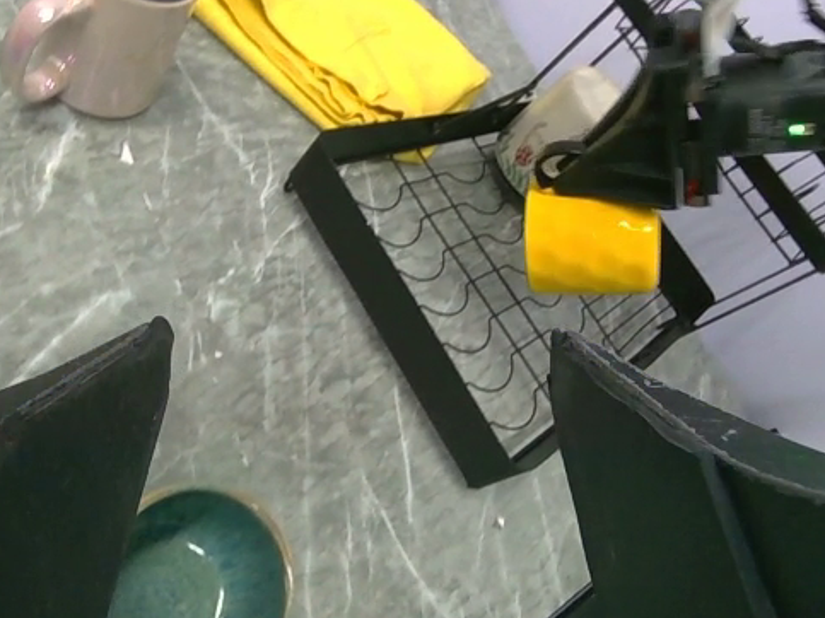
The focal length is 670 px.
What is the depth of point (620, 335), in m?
0.669
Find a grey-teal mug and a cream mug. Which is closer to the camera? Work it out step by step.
Grey-teal mug: pixel (192, 584), depth ≈ 35.7 cm
Cream mug: pixel (566, 127), depth ≈ 63.2 cm
Depths: 35.7 < 63.2
Answer: grey-teal mug
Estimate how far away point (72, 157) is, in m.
0.456
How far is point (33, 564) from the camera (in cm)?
9.2
